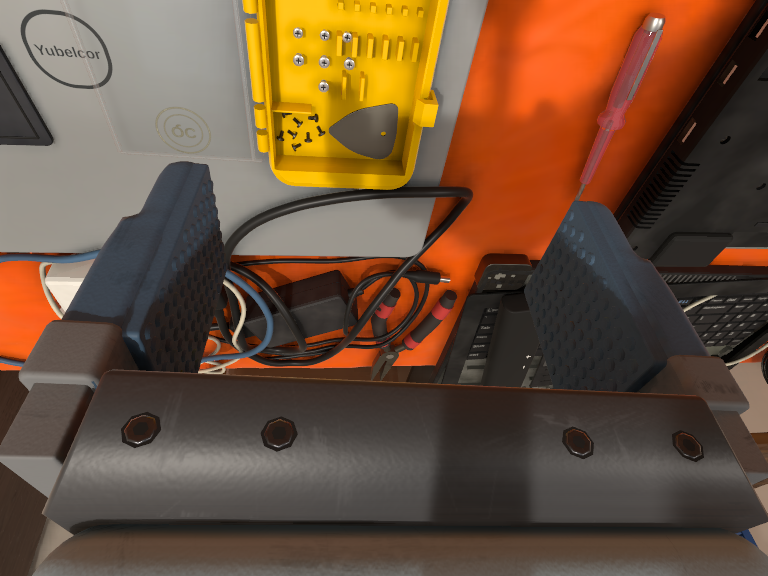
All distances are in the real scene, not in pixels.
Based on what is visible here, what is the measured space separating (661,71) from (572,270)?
0.22 m

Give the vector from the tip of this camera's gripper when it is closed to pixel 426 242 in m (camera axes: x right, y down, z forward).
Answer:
(0.031, -0.020, 0.217)

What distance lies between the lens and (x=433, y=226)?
0.35 metres

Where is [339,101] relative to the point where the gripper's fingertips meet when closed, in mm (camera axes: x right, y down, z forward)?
(-25, -82, 105)

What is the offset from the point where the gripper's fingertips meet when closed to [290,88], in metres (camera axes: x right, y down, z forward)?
(-0.049, -0.086, 0.097)

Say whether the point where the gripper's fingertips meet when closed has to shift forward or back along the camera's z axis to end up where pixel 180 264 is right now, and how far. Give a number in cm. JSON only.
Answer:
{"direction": "back", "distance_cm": 3.5}

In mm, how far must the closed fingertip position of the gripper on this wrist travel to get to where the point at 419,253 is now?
222

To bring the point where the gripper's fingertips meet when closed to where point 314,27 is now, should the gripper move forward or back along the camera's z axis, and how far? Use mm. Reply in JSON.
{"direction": "forward", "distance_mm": 76}

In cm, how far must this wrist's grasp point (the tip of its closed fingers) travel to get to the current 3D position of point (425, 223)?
18.7

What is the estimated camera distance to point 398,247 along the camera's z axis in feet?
1.08

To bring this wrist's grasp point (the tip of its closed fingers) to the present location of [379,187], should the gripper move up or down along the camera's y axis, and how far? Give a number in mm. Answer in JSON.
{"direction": "up", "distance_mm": 44}

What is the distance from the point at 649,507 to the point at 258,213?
27.0 centimetres

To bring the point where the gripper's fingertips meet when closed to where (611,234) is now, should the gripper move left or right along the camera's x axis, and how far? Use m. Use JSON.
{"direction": "right", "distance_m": 0.055}

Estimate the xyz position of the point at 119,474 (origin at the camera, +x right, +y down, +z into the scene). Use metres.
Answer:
(-0.032, 0.023, 0.055)

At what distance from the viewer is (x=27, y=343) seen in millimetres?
411

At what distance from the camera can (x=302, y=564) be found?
2.01 inches

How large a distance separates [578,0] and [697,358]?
0.721 ft

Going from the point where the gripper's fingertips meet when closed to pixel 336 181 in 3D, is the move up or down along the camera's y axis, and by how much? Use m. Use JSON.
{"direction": "up", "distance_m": 0.046}

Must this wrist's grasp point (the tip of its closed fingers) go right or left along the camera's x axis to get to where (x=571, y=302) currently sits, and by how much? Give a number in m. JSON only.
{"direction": "right", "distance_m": 0.048}

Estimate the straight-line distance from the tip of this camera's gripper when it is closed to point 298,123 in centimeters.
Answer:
14.0
